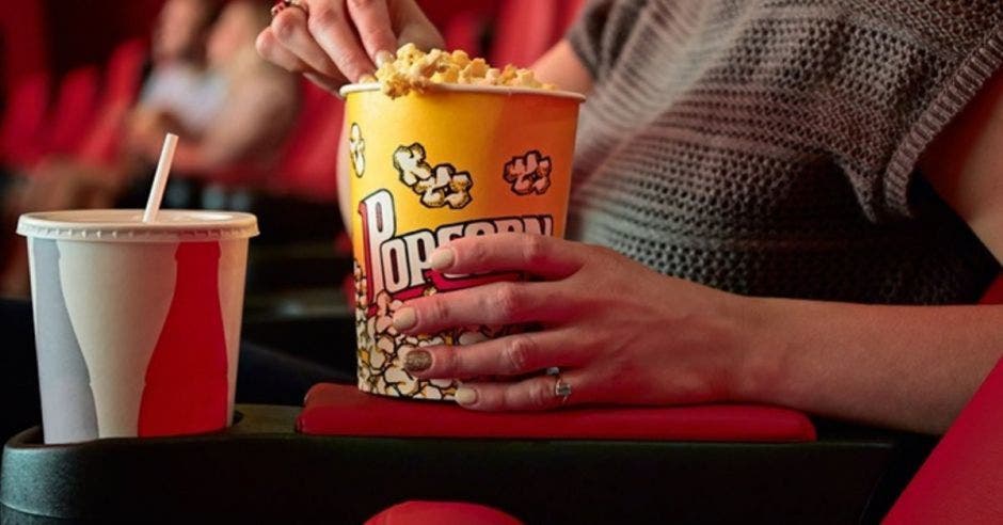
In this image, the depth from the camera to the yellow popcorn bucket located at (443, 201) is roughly one thousand three millimetres.
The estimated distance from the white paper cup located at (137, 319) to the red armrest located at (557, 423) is two hundred six millimetres.
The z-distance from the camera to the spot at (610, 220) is one thousand two hundred seventy-four millimetres.
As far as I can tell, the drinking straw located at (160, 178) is one thousand twenty millimetres from the camera.
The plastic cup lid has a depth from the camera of nine hundred sixty-one millimetres.
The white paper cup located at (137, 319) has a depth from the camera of nine hundred sixty-seven millimetres.
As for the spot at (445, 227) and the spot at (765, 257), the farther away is the spot at (765, 257).
